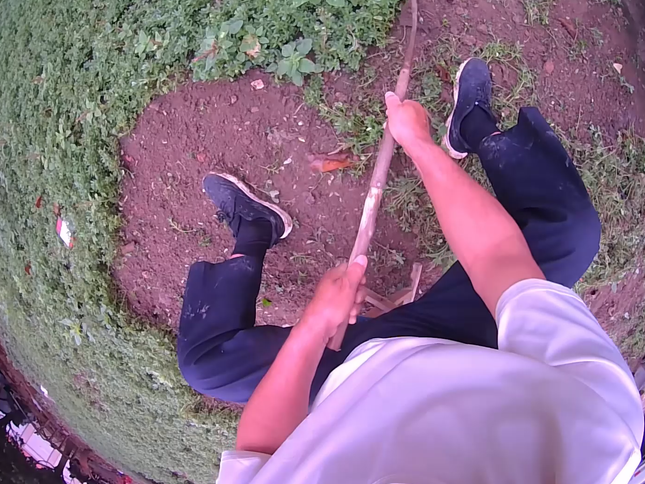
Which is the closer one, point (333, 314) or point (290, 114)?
point (333, 314)

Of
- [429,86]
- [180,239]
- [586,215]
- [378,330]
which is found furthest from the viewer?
[180,239]

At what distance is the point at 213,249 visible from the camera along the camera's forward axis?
32.92 inches

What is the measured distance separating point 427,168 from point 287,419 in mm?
408

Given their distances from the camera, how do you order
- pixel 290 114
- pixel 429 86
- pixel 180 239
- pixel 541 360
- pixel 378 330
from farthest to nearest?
1. pixel 180 239
2. pixel 290 114
3. pixel 429 86
4. pixel 378 330
5. pixel 541 360

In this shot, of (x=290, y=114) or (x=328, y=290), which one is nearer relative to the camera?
(x=328, y=290)

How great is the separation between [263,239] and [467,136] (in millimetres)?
534

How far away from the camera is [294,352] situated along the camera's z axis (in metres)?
0.360

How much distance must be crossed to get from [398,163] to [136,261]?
991 millimetres

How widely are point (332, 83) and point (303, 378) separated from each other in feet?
2.104

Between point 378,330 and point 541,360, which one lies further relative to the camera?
point 378,330

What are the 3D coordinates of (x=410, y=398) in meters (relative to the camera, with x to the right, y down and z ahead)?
(0.086, 0.155, 0.242)

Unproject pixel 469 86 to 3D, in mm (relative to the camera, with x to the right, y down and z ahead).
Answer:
(344, -368, 536)

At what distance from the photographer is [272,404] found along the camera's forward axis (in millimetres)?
334

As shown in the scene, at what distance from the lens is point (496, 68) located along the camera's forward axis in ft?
1.796

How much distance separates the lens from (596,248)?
0.264 metres

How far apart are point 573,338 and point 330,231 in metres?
0.669

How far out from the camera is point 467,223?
0.325 m

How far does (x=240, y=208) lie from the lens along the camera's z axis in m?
0.674

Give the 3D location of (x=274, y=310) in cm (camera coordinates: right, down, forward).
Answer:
(-16.2, 23.1, 93.2)

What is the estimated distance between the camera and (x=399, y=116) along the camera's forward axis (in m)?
0.425

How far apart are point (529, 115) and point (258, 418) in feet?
2.167

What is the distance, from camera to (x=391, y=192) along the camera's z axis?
2.383ft
